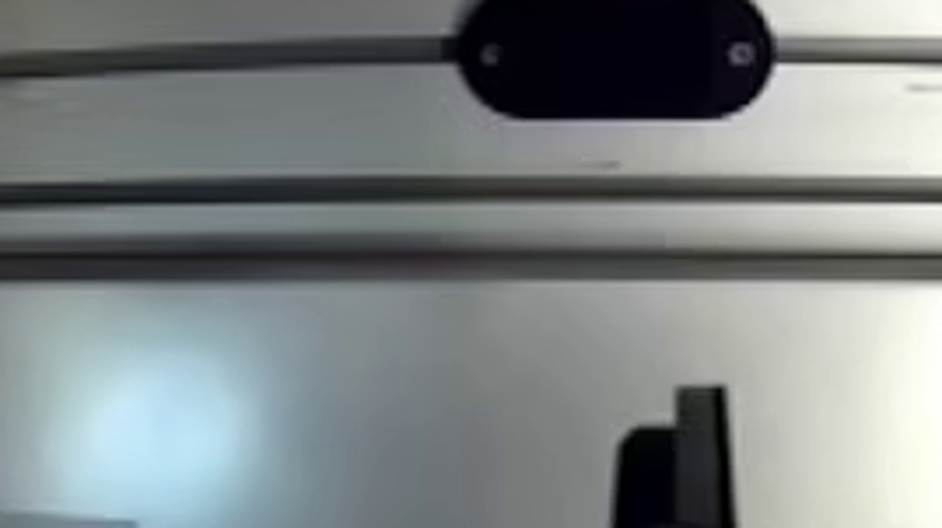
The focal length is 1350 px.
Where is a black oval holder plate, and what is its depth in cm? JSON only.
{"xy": [579, 47], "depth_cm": 43.4}
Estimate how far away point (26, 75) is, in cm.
44.9
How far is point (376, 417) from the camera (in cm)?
49.0
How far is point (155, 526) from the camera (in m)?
0.508
